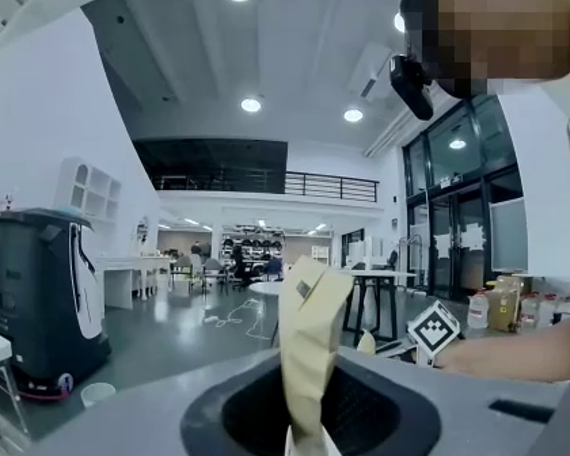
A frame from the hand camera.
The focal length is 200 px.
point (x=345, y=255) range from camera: 811 cm.
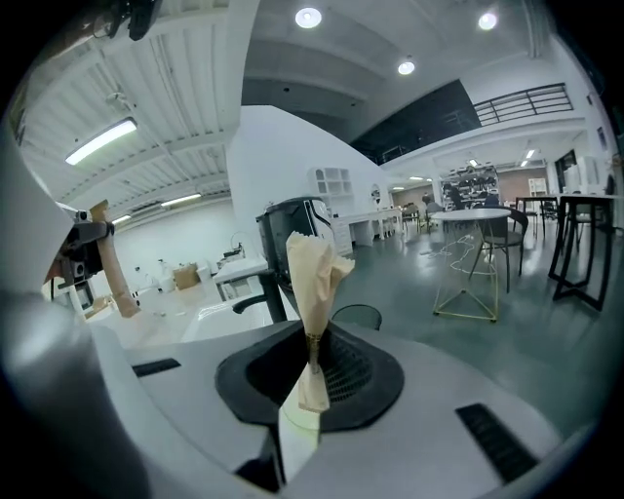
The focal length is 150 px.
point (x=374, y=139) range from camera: 680 cm.
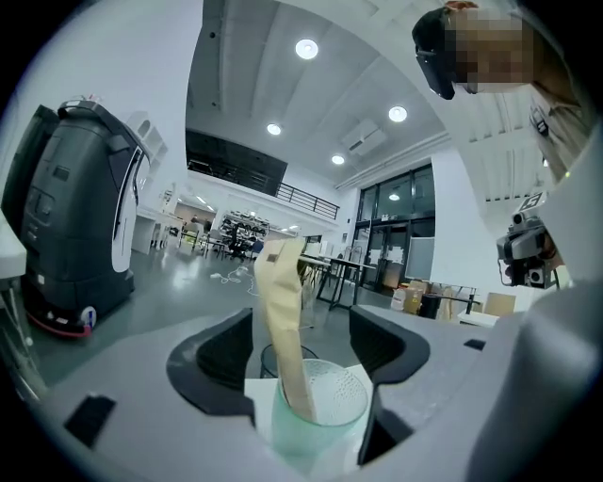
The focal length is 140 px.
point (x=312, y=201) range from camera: 702 cm.
